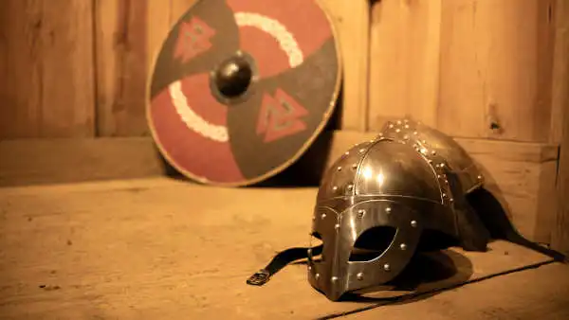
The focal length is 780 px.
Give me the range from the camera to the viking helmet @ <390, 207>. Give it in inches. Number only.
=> 36.3
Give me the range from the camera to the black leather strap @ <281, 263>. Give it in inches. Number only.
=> 40.8
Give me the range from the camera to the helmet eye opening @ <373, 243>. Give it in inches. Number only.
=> 40.7
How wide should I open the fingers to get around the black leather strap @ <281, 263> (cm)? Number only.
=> 1.9
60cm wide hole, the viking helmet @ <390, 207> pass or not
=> yes
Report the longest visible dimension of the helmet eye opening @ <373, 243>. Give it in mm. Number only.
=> 75
